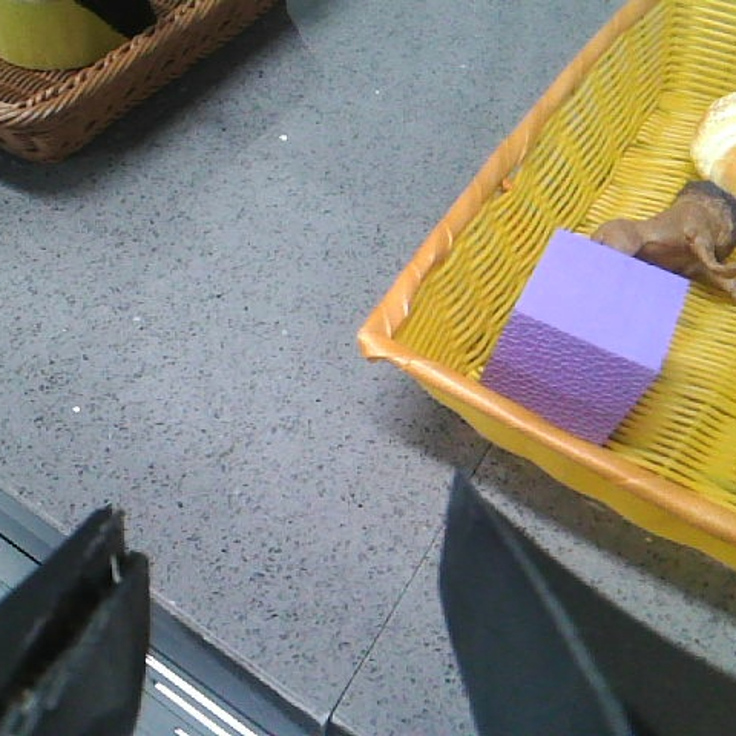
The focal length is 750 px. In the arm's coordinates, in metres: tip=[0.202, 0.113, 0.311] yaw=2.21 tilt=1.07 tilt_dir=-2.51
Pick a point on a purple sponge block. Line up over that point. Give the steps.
Purple sponge block: pixel (583, 344)
Spot straight below the gripper: below the image
Error right in the image ≈ 0.119 m
Error up in the image ≈ 0.147 m
Image right, in the arm's axes = (cos(yaw), sin(yaw)) = (cos(2.21), sin(2.21)) = (-0.597, 0.803)
Image up, in the arm's axes = (-sin(yaw), cos(yaw)) = (-0.803, -0.597)
Move = error right × image right + error up × image up = 0.119 × (-0.597, 0.803) + 0.147 × (-0.803, -0.597) = (-0.189, 0.008) m
New position = tip + move = (0.202, 0.113) + (-0.189, 0.008) = (0.013, 0.121) m
Length of the move = √((-0.189)² + 0.008²) = 0.189 m
Lined up before moving (within 0.02 m)? 0.189 ≥ 0.02, so no
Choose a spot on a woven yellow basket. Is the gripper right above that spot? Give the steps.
Woven yellow basket: pixel (597, 154)
Spot straight below the gripper: below the image
Error right in the image ≈ 0.189 m
Error up in the image ≈ 0.331 m
Image right, in the arm's axes = (cos(yaw), sin(yaw)) = (cos(2.21), sin(2.21)) = (-0.597, 0.803)
Image up, in the arm's axes = (-sin(yaw), cos(yaw)) = (-0.803, -0.597)
Move = error right × image right + error up × image up = 0.189 × (-0.597, 0.803) + 0.331 × (-0.803, -0.597) = (-0.379, -0.046) m
New position = tip + move = (0.202, 0.113) + (-0.379, -0.046) = (-0.177, 0.067) m
Length of the move = √((-0.379)² + (-0.046)²) = 0.382 m
Lined up (within 0.02 m)? 0.382 ≥ 0.02, so no
